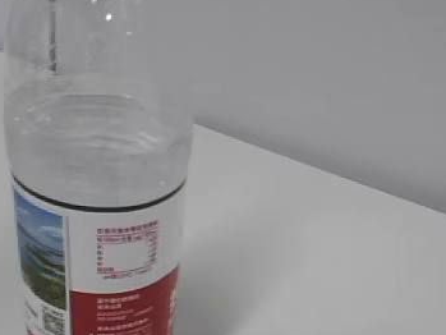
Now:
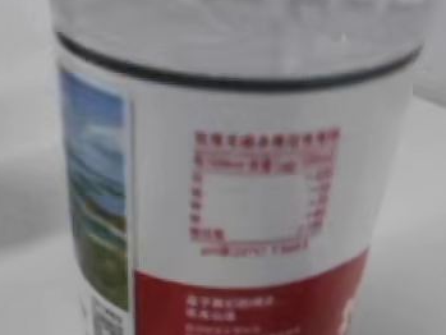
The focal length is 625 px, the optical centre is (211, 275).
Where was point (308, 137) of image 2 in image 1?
[145, 225]
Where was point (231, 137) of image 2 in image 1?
[113, 229]
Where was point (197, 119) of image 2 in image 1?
[98, 223]
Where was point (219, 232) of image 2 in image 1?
[111, 268]
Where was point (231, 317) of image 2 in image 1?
[120, 306]
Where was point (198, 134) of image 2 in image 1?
[98, 229]
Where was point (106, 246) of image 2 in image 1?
[53, 279]
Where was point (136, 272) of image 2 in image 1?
[70, 291]
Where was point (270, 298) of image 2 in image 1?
[137, 295]
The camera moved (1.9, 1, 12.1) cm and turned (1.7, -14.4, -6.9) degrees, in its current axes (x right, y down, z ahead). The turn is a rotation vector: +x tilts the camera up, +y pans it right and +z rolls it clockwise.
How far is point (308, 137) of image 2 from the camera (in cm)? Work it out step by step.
Match in image 1: (145, 225)
Lens distortion: small
With the camera's turn undone = (145, 225) rotated by (-1.7, 14.4, 6.9) degrees = (308, 245)
Parallax in y = 245 − 137 = 108 px
Pixels from centre = 245 − 275 = -30 px
Depth = (focal length × move down − pixels from centre × move ahead) / parallax = (625 × 1 − (-30) × 12.1) / 108 = (625 − (-363)) / 108 = 988 / 108 = 9.1 cm
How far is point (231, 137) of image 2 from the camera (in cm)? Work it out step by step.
Match in image 1: (113, 229)
Lens distortion: small
With the camera's turn undone = (113, 229) rotated by (-1.7, 14.4, 6.9) degrees = (276, 246)
Parallax in y = 246 − 137 = 109 px
Pixels from centre = 246 − 275 = -29 px
Depth = (focal length × move down − pixels from centre × move ahead) / parallax = (625 × 1 − (-29) × 12.1) / 109 = (625 − (-350.9)) / 109 = 975.9 / 109 = 9.0 cm
